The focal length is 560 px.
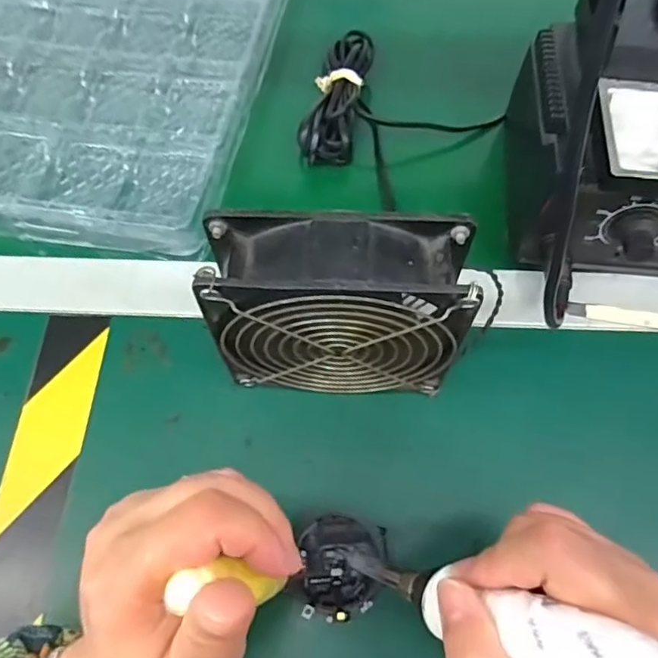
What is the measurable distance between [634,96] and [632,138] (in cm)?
3.3

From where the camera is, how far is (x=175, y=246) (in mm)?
368

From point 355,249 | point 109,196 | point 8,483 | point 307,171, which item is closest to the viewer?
point 355,249

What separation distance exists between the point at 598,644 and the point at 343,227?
170mm

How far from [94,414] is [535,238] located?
0.292 m

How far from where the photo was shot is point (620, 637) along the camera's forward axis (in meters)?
0.156

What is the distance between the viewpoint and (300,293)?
225 millimetres

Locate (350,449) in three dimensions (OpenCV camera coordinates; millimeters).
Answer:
(13, 75, 343)

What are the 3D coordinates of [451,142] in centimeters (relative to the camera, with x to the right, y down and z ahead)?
(9.4, -14.4, 42.9)

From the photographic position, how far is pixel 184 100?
1.371 feet

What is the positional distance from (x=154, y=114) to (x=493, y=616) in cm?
39.0

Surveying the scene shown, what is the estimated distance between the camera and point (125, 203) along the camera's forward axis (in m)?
0.380

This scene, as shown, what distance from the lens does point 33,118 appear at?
16.76 inches

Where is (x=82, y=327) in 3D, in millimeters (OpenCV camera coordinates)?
(-155, -1, 349)

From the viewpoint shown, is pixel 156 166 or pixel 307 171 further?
pixel 307 171

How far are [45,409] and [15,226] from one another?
0.443 ft

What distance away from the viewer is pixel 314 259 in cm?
23.0

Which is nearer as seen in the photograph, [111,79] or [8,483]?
[8,483]

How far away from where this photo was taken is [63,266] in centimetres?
36.9

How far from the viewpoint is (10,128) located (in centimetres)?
42.0

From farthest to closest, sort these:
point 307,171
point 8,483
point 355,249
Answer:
point 307,171 → point 8,483 → point 355,249

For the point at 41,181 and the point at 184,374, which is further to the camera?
the point at 41,181

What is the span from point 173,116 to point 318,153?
0.113m
